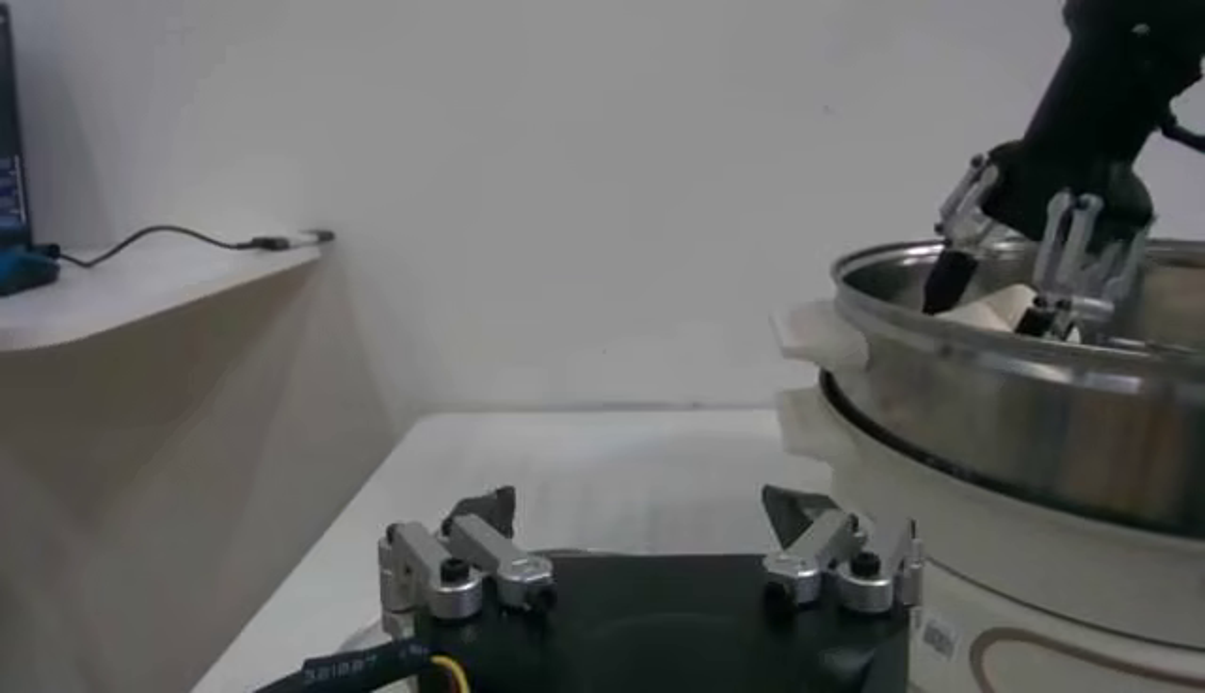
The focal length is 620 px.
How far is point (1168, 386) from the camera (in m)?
0.22
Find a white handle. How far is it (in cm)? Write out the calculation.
Location: (818, 338)
Endpoints: (776, 335), (863, 335)
Apparent size = 863 - 776 = 87 px
Real size ~ 4.7 cm
Distance = focal length * real size / apparent size = 620 * 4.7 / 87 = 33.5 cm
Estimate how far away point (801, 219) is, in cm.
64.4
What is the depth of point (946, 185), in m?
0.62
